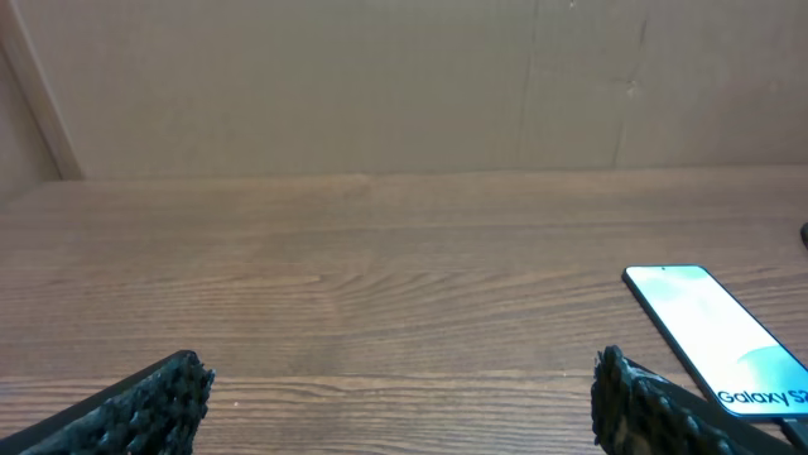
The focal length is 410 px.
[request] Do you know how far the fingertips are from the phone seen at (748, 372)? A rough figure will do.
[reply] 0.31 m
